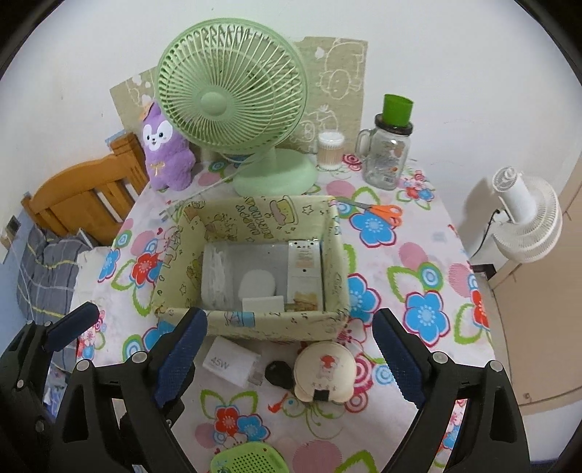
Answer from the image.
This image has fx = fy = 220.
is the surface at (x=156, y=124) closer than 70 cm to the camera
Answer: yes
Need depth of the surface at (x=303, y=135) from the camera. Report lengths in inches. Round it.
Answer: about 19 in
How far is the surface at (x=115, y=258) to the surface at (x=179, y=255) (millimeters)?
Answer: about 250 mm
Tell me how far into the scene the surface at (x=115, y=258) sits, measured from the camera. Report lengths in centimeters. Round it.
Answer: about 36 cm
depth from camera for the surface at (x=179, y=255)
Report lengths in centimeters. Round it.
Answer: about 25 cm
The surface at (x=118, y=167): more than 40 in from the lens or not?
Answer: no
